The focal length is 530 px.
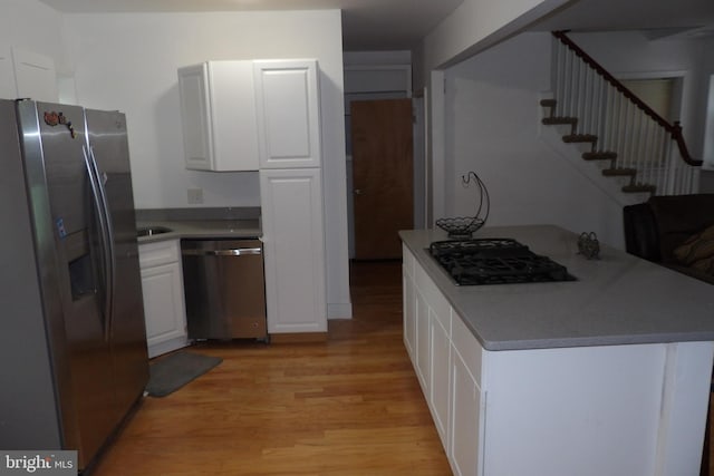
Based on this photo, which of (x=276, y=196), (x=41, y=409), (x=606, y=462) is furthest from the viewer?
(x=276, y=196)

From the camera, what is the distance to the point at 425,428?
2.81 metres

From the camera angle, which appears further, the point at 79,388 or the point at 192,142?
the point at 192,142

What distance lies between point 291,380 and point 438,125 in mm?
3082

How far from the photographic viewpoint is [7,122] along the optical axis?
2.02 meters

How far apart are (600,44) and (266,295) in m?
5.25

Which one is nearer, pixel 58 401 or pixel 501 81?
pixel 58 401

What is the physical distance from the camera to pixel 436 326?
254cm

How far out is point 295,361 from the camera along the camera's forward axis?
3709mm

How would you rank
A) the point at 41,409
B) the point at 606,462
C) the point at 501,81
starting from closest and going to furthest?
the point at 606,462 → the point at 41,409 → the point at 501,81

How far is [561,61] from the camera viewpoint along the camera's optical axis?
17.9 feet

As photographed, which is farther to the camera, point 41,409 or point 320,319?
point 320,319

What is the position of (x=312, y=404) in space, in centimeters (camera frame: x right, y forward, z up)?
(-26, 311, -98)

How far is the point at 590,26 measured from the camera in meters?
5.34

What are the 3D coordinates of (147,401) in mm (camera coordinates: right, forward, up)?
(-1256, 3178, -984)

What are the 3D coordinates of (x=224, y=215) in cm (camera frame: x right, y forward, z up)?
(-108, 433, 18)

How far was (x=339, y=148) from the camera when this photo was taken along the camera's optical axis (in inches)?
169

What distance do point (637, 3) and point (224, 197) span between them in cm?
374

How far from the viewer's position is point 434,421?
8.95ft

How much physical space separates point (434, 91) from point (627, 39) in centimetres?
299

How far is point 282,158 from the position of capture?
375 centimetres

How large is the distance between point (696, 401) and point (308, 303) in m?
2.64

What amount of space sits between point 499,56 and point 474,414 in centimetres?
442
